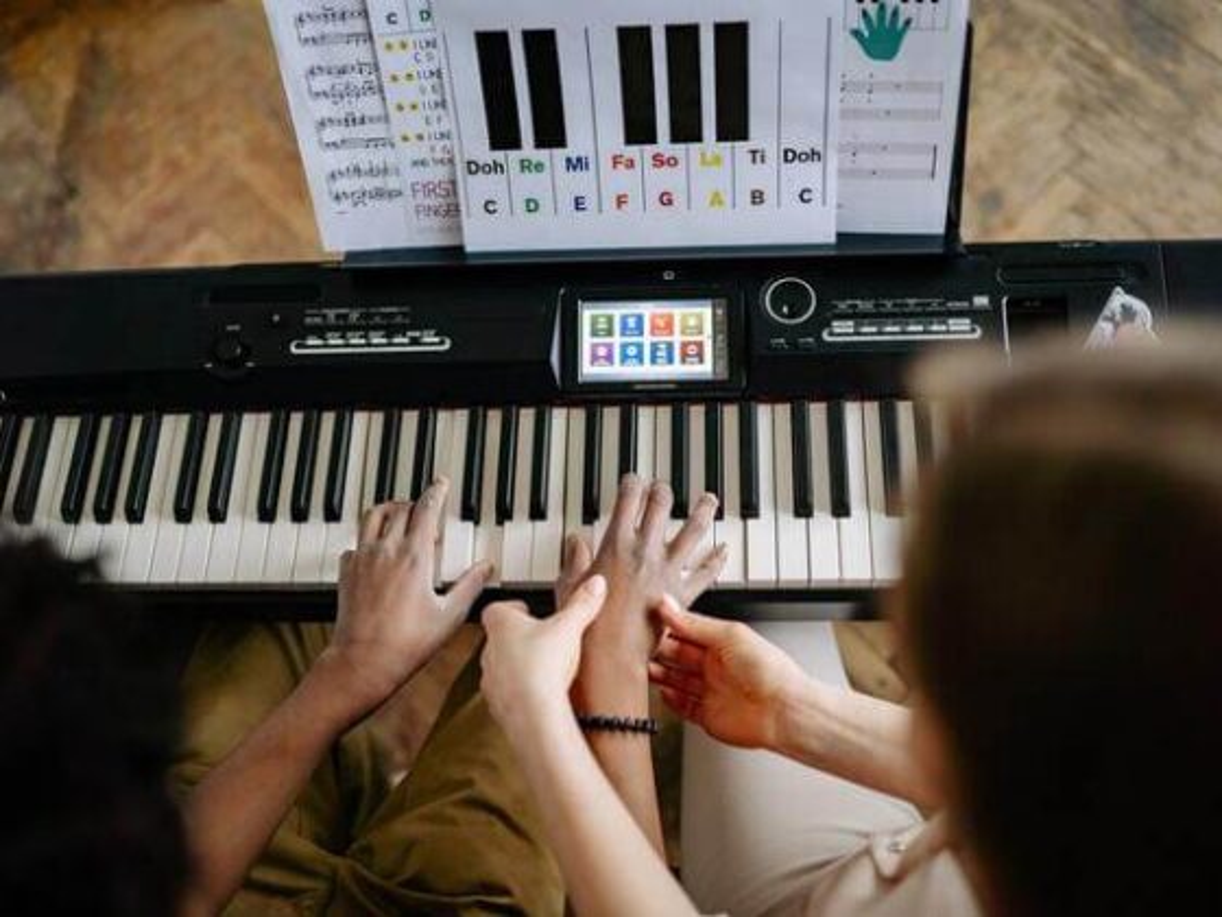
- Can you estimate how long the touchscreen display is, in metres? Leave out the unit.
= 0.12
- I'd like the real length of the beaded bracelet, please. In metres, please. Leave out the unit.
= 0.06
